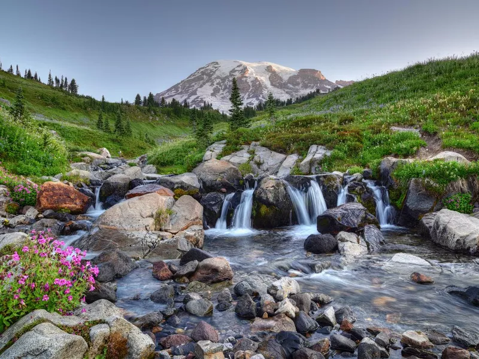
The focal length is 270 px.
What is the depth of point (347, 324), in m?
5.439
